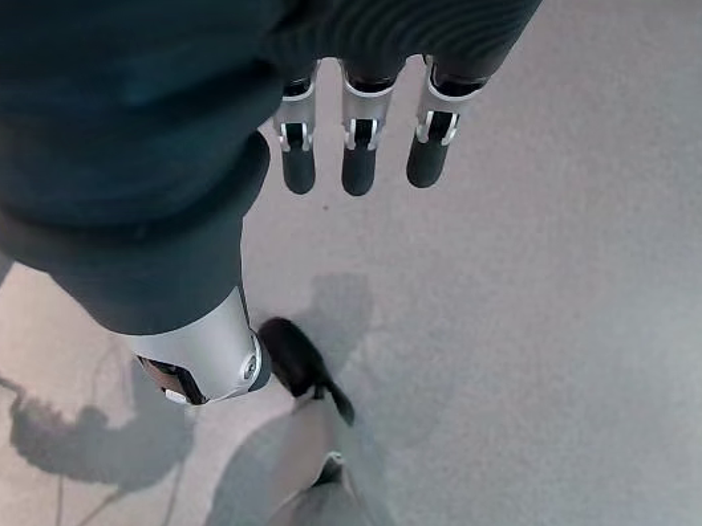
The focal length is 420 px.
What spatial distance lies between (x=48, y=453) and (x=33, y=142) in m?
0.719

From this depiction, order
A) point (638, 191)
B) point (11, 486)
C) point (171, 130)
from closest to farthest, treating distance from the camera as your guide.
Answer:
point (171, 130) < point (11, 486) < point (638, 191)

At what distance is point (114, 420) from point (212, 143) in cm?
66.2

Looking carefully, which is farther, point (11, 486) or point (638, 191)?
point (638, 191)

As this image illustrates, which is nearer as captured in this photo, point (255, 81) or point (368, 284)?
point (255, 81)

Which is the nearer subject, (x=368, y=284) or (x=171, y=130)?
(x=171, y=130)

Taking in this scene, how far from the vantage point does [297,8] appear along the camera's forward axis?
7.0cm

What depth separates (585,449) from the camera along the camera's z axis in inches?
24.72

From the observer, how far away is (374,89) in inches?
6.09

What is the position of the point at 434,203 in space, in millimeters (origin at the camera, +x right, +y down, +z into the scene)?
(132, -95, 687)

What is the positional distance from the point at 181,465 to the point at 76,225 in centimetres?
61.9

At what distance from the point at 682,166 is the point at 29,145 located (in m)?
0.882

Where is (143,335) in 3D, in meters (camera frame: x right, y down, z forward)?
(-0.065, 0.023, 0.127)

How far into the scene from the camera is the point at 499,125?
718mm

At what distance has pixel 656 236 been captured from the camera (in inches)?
27.34

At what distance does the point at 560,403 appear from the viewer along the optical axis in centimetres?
63.8

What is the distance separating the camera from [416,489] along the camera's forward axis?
602 mm

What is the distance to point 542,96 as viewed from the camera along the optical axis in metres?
0.731

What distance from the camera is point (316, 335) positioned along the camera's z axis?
25.01 inches

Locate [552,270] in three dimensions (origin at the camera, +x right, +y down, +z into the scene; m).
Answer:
(0.306, 0.013, 0.674)

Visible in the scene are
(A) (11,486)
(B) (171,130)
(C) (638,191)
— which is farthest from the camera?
(C) (638,191)

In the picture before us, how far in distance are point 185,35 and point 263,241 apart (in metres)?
0.610

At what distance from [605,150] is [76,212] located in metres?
0.806
